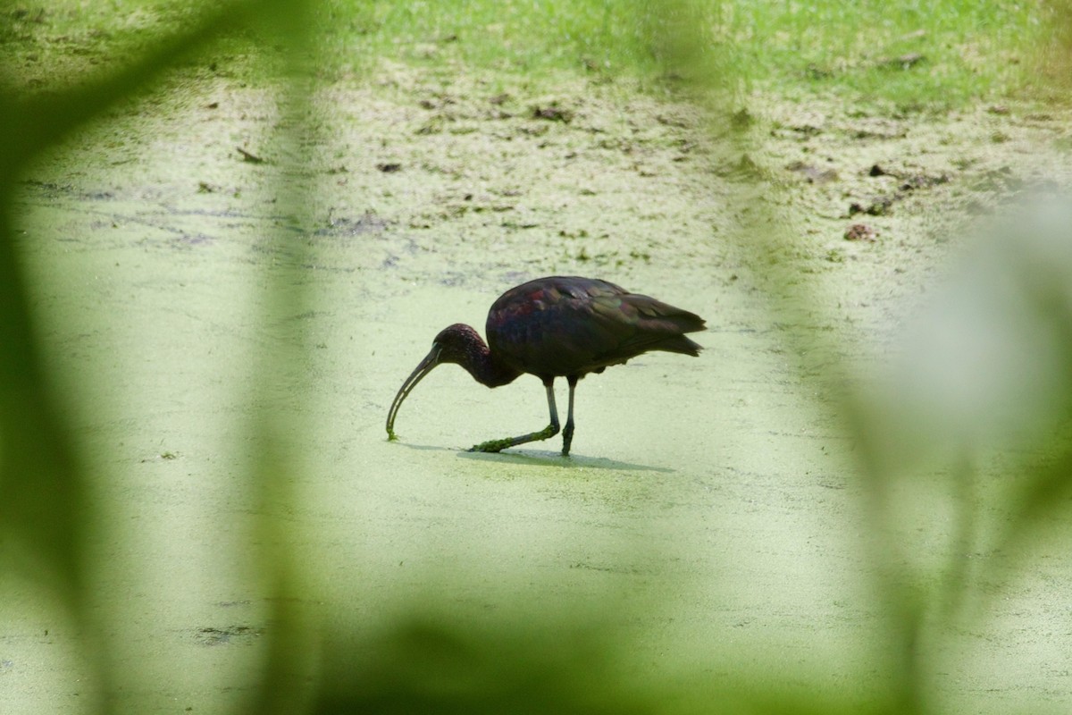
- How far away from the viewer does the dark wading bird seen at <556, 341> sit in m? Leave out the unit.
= 2.324
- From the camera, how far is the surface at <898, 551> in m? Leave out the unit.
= 0.988
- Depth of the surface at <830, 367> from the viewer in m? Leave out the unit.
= 0.975
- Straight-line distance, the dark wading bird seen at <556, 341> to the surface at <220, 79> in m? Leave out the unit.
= 1.380
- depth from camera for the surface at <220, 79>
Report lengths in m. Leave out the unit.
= 0.959
